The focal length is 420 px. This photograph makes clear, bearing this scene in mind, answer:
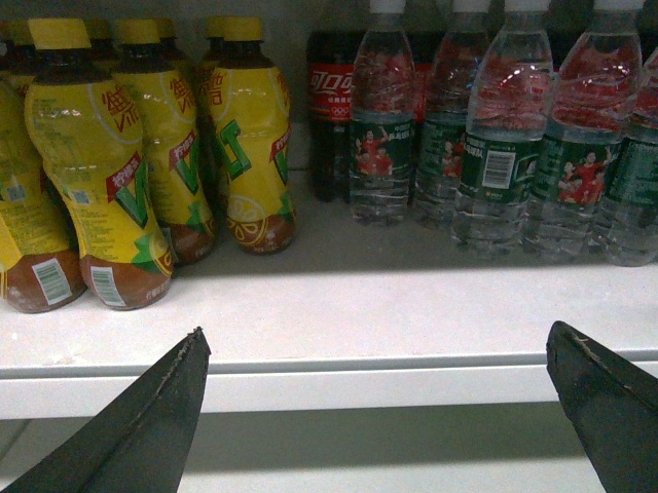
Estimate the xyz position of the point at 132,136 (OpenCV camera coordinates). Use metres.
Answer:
(-0.137, -0.080, 0.273)

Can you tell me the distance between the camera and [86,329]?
1.020 ft

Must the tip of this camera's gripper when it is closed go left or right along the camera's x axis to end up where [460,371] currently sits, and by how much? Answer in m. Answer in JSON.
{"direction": "right", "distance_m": 0.074}

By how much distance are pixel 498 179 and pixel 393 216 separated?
0.129 m

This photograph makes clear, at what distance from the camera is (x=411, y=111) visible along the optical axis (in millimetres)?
409

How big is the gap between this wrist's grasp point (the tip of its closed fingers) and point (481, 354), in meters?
0.220

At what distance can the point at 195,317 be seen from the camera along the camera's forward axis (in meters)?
0.328

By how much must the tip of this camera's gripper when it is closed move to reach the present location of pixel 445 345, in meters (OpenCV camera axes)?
(0.068, 0.042, 0.202)

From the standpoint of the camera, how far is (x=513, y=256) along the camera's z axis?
0.409 m

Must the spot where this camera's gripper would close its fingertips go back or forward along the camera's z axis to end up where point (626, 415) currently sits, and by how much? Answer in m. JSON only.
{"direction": "back", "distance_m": 0.024}

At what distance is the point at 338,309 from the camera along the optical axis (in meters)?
0.339

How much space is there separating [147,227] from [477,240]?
289 millimetres

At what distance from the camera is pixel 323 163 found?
1.600ft

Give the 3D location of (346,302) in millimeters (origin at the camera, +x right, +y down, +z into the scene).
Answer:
(6, 38, 347)

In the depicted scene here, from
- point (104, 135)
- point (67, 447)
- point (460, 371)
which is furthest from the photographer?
point (460, 371)

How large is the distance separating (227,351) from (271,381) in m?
0.040

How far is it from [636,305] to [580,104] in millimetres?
172

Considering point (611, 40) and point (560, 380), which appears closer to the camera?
point (560, 380)

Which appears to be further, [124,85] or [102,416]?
[124,85]

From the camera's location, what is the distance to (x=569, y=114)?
0.336m

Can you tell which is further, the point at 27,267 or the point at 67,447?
the point at 27,267

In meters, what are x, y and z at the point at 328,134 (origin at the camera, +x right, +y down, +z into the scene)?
(-0.013, -0.137, 0.465)

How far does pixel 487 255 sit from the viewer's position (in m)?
0.401

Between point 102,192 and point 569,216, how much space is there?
0.374 m

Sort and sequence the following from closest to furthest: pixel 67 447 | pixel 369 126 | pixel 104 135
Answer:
pixel 67 447 < pixel 104 135 < pixel 369 126

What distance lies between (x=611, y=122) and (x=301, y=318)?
28.9cm

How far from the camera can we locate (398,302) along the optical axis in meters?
0.347
